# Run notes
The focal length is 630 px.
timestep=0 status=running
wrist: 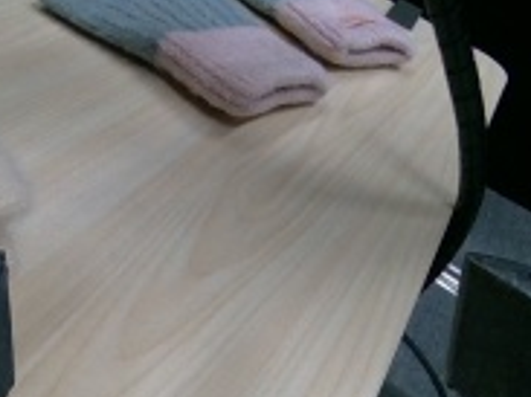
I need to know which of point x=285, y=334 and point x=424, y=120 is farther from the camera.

That would be point x=424, y=120.

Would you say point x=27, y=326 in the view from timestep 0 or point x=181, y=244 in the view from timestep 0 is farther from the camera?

Point x=181, y=244 in the view from timestep 0 is further.

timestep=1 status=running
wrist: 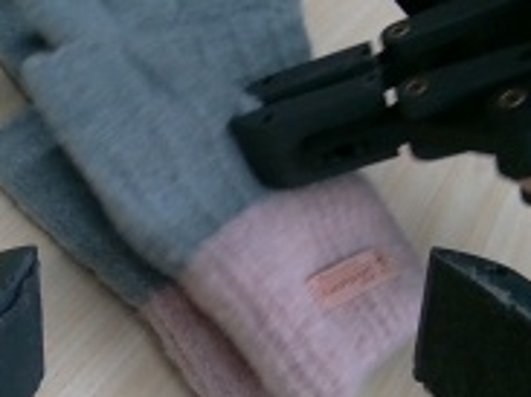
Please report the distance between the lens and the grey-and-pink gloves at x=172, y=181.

Looks like 0.160m.

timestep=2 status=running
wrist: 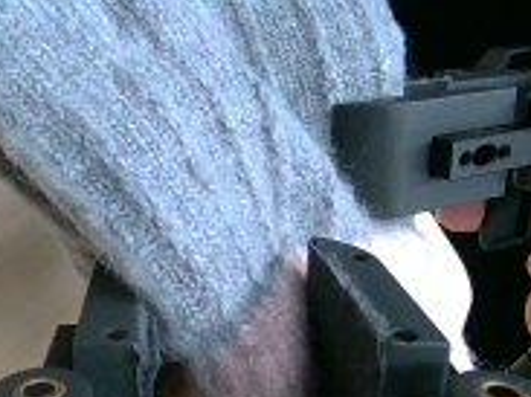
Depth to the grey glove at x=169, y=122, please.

Maybe 0.092m.

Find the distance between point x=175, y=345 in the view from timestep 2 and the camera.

Depth: 0.084m.

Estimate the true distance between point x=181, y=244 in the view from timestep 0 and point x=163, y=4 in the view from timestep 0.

I get 0.152m.

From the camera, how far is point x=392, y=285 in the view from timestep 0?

0.241m or so.

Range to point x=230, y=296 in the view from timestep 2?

Roughly 0.089m.

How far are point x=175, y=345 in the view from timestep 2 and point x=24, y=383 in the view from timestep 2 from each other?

0.023m

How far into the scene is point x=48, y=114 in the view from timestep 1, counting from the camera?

Somewhere near 0.152m.

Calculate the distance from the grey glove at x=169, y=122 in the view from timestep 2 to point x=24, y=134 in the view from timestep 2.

Best guess: 0.021m.

